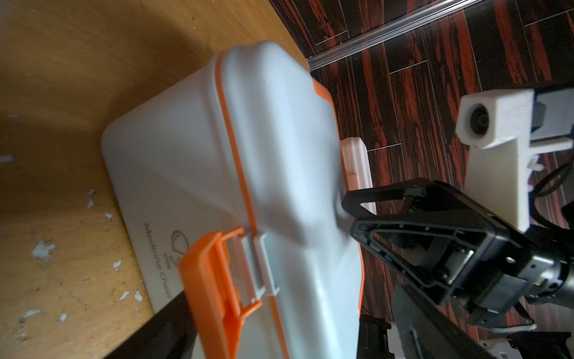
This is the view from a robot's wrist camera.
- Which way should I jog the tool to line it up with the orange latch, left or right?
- Left
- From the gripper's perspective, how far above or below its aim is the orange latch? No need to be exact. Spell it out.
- One inch up
